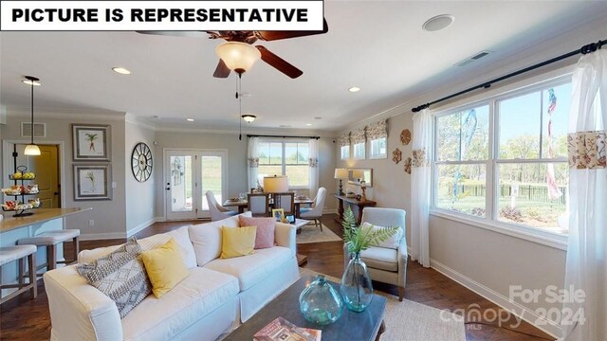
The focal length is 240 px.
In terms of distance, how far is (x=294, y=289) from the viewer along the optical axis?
194cm

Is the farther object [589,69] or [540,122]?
[540,122]

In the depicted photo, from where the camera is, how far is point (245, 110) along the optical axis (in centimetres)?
468

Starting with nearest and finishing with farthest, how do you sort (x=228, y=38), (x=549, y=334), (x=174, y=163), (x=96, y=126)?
(x=228, y=38) → (x=549, y=334) → (x=96, y=126) → (x=174, y=163)

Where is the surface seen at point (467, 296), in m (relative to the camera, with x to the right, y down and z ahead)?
(1.81, 1.39, 2.69)

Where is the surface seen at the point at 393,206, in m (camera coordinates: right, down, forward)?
(1.62, 0.66, 4.39)

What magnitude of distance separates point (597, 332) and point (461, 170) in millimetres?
1862

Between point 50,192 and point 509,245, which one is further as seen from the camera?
point 50,192

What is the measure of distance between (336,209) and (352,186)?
1.52 meters

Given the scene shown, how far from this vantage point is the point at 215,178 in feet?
22.3

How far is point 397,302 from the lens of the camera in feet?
8.30

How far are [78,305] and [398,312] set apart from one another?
248 cm

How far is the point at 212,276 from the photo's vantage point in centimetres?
212

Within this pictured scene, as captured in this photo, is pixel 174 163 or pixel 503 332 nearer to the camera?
pixel 503 332

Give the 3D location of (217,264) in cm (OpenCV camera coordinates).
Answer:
(-84, 93, 239)

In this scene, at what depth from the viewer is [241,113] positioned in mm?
4938

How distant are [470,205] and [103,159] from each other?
20.8 feet

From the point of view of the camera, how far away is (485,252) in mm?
2695

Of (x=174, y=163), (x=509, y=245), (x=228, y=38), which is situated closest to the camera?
(x=228, y=38)

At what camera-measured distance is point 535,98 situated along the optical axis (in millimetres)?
2350

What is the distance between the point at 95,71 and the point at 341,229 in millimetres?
4828

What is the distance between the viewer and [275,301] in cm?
178

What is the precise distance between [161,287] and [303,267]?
6.62ft
